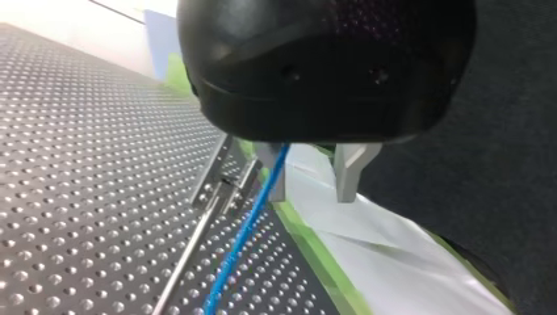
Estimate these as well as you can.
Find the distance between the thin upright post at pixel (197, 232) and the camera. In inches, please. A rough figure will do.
roughly 9in
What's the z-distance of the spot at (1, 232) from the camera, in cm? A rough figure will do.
roughly 28cm
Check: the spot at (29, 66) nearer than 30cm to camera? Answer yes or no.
no
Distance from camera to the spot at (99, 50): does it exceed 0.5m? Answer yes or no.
yes
